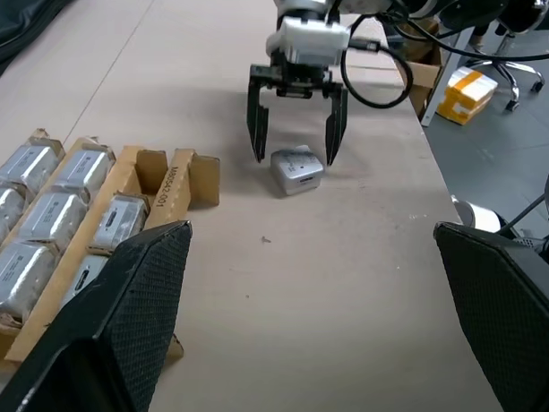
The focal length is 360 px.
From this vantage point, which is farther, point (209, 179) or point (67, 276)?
point (209, 179)

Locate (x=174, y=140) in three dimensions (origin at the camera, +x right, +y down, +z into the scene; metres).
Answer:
(-0.100, -0.066, 0.358)

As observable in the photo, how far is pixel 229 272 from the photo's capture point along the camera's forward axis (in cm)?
26.4

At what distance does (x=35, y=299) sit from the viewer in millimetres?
201

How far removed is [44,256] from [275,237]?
15.8 cm

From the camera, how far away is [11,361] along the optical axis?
179 mm

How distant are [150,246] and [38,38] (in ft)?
1.807

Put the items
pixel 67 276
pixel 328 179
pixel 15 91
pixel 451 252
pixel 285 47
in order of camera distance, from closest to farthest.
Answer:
1. pixel 451 252
2. pixel 67 276
3. pixel 285 47
4. pixel 328 179
5. pixel 15 91

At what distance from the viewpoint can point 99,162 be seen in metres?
0.269

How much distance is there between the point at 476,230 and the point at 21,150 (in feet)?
1.029

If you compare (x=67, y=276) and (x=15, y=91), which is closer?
(x=67, y=276)

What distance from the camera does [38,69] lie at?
432 millimetres

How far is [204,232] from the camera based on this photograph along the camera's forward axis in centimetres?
28.7

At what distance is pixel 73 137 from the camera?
1.158ft

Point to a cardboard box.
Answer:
[467,87]

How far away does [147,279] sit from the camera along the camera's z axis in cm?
7.2

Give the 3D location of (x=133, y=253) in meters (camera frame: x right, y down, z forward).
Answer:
(-0.030, 0.010, 0.076)

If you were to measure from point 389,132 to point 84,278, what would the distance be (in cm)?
32.9
